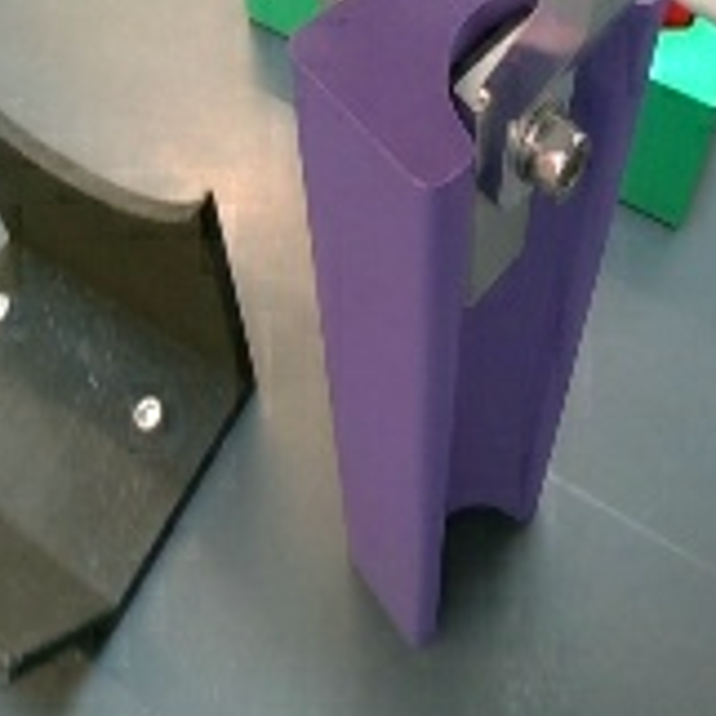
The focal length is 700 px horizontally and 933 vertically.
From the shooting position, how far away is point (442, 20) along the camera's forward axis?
12.8 cm

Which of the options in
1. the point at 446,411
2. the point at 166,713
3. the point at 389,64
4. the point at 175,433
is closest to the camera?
the point at 389,64

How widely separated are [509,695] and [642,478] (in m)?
0.076

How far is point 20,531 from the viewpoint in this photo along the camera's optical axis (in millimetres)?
235

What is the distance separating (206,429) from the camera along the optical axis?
0.249m

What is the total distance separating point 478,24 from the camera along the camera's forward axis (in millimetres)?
130

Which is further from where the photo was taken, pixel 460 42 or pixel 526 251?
pixel 526 251

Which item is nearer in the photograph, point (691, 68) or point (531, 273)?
point (531, 273)

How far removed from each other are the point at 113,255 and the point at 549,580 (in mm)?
171

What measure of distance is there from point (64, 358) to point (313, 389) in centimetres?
9.4

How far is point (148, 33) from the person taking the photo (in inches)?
14.31

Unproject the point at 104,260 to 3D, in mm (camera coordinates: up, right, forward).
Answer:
(27, -91, 255)

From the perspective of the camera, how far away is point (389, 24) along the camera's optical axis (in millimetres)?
129

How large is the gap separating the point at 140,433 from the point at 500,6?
0.173 metres

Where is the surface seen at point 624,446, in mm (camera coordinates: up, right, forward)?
(-24, 96, 243)

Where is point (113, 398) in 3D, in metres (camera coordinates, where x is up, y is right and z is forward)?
(-0.011, -0.088, 0.256)

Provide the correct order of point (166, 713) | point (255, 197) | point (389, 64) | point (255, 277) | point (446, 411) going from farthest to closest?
point (255, 197) > point (255, 277) > point (166, 713) > point (446, 411) > point (389, 64)

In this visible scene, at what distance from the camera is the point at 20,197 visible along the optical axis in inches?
10.40

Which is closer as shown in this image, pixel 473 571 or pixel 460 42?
pixel 460 42

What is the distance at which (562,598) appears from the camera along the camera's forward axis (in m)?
0.221

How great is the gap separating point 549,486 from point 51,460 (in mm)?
173

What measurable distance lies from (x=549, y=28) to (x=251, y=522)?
168 millimetres

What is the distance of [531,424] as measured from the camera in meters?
0.217
